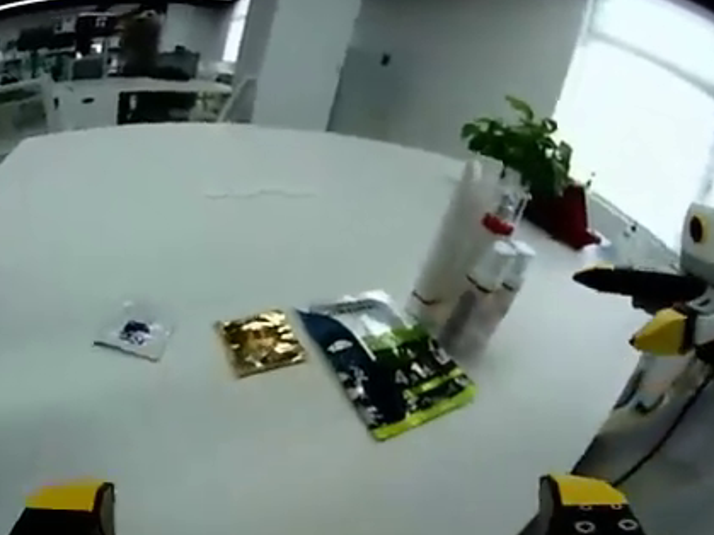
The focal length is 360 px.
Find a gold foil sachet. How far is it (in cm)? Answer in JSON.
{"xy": [261, 343], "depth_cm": 30.5}
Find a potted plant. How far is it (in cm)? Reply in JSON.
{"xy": [525, 147], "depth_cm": 82.5}
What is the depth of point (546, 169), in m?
0.818
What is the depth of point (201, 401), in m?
0.247
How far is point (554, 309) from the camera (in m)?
0.517
